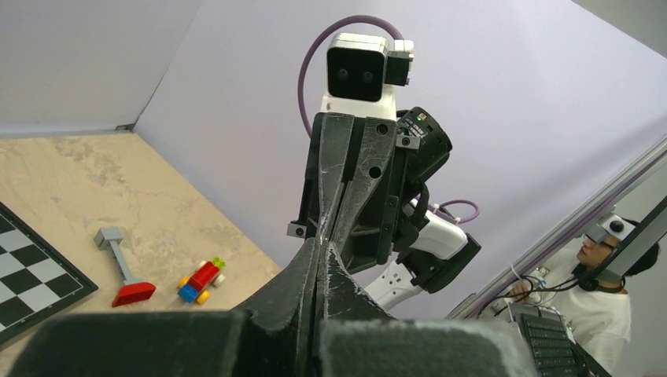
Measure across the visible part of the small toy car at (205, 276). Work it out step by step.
Real span ≈ 11.2 cm
Edge pixels: (184, 300), (220, 259)
Span in the image = √((220 − 184)² + (300 − 259)²) = 55 px
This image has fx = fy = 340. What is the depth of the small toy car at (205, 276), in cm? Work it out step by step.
Depth = focal length × real span ÷ span in the image = 340 × 11.2 ÷ 55 = 69.2 cm
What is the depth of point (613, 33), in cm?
67.2
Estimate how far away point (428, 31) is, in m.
0.759
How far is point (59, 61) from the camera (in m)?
0.699
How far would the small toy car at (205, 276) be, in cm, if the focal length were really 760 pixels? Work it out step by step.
Depth = focal length × real span ÷ span in the image = 760 × 11.2 ÷ 55 = 154.8 cm
